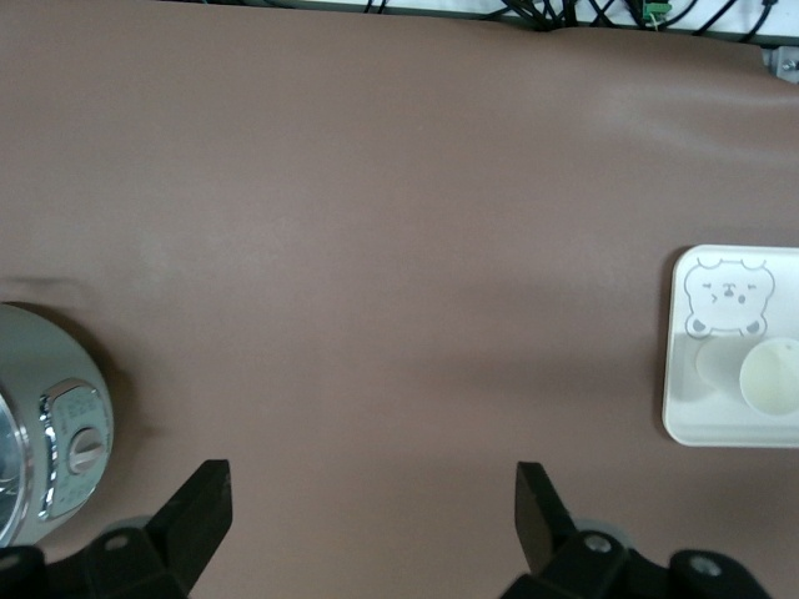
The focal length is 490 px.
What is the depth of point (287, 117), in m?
0.507
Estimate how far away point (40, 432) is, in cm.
39.7
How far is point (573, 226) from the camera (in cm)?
52.4
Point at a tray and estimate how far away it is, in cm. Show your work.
Location: (735, 431)
Endpoints: (730, 246), (730, 446)
Span in the image = 446 - 246 = 200 px
Physical span ≈ 22.4 cm
Depth = focal length × physical span / span in the image = 490 × 22.4 / 200 = 54.9 cm
